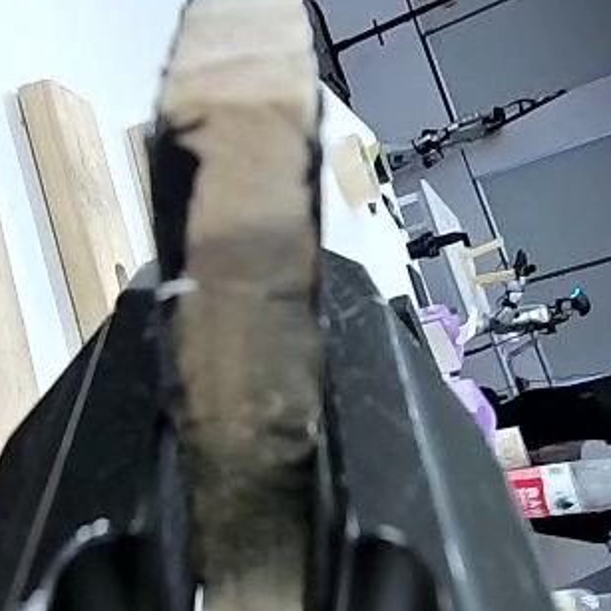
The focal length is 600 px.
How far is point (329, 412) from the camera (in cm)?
6.0
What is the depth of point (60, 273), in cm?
28.2
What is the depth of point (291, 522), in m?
0.07
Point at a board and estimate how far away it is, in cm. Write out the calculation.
Position in the image: (84, 215)
Opposite edges: (49, 214), (116, 195)
Size in the image = √((116 - 49)² + (214 - 195)²) = 70 px
Actual size ≈ 3.5 cm
Distance from the camera = focal length × actual size / size in the image = 600 × 3.5 / 70 = 30.0 cm
